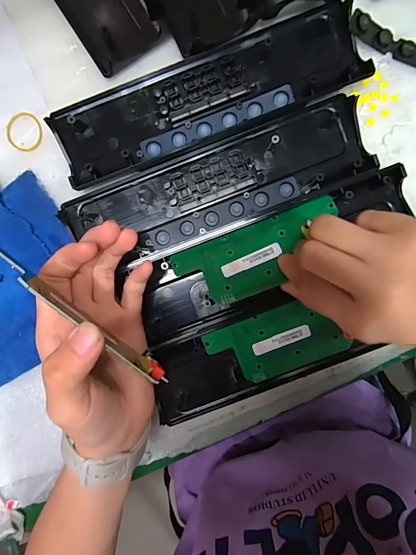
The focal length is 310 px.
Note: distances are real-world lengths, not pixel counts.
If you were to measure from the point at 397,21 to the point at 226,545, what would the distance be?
42.8cm

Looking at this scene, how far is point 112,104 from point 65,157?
0.190 ft

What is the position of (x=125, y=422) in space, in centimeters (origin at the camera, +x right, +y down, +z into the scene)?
(-5.3, 9.3, 20.1)

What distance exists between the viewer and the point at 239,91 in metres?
0.254

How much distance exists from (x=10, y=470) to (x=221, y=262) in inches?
10.40

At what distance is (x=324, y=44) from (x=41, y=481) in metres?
0.443

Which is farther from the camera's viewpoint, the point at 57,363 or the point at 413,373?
the point at 413,373

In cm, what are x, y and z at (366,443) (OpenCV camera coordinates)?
(13.7, 14.4, 27.0)

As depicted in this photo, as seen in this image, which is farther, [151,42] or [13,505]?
[13,505]

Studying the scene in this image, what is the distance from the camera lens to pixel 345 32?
0.807ft

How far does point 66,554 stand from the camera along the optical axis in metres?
0.239

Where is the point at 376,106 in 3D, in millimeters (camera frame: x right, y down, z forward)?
(137, -139, 254)

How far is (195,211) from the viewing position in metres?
0.259

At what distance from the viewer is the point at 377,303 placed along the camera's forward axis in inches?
6.69

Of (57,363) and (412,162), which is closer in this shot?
(57,363)

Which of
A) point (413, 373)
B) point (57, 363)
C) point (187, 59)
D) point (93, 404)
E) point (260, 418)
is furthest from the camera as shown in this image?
point (413, 373)

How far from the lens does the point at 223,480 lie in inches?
11.66

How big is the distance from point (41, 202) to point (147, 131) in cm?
10.5

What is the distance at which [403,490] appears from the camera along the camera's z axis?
0.219m

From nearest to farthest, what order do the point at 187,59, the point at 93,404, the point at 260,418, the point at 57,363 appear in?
the point at 57,363
the point at 93,404
the point at 187,59
the point at 260,418

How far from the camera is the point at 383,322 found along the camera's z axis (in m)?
0.171

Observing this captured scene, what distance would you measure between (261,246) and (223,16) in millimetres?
180

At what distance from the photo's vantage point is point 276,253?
244 millimetres
